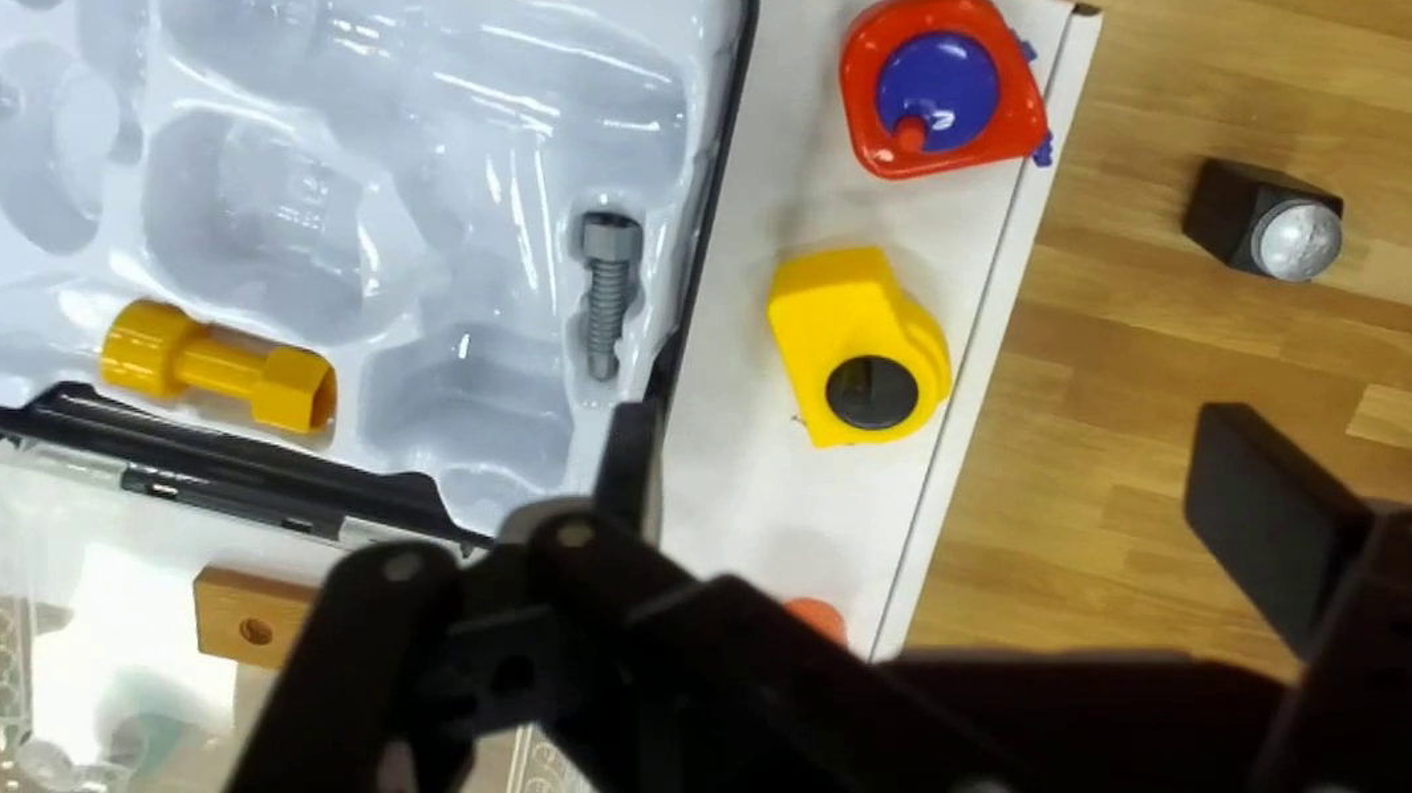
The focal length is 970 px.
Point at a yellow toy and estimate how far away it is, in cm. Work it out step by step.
Location: (863, 346)
Edge pixels: (830, 252), (894, 439)
Size in the image = √((894 - 830)² + (439 - 252)²) = 198 px
Real size ≈ 6.7 cm
Depth = focal length × real size / size in the image = 970 × 6.7 / 198 = 32.8 cm
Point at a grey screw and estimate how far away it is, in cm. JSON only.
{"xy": [609, 231], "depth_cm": 28.4}
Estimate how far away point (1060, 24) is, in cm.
30.1
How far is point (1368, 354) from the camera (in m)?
0.454
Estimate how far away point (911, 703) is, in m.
0.079
